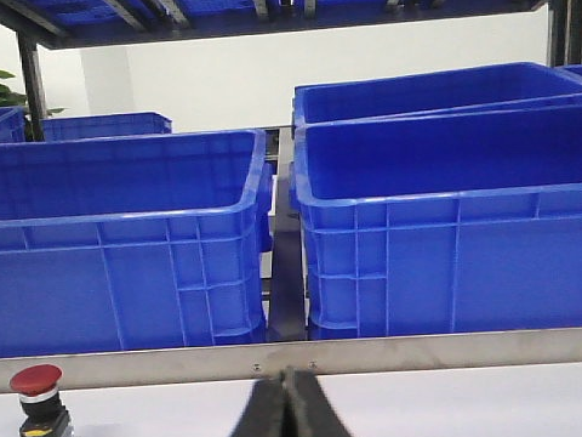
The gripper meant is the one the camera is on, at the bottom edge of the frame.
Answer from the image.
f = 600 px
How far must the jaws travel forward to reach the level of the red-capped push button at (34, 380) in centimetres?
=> 30.5
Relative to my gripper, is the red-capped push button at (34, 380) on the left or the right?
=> left
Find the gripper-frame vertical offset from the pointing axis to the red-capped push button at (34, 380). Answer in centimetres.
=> down 18.3
